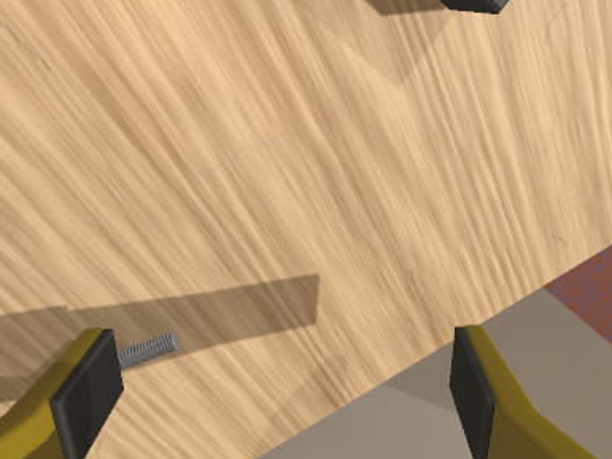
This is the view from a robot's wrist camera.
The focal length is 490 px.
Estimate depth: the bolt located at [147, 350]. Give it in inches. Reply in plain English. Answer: The bolt located at [147, 350] sits 5 inches from the camera.
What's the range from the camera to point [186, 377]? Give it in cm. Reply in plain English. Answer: The camera sees point [186, 377] at a depth of 13 centimetres.
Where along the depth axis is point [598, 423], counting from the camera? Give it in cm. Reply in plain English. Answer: In this image, the depth of point [598, 423] is roughly 42 centimetres.
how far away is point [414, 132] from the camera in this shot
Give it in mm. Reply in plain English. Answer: Point [414, 132] is at a depth of 118 millimetres.
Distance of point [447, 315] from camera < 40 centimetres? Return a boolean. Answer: True
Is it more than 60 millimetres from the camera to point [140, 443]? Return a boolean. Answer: True
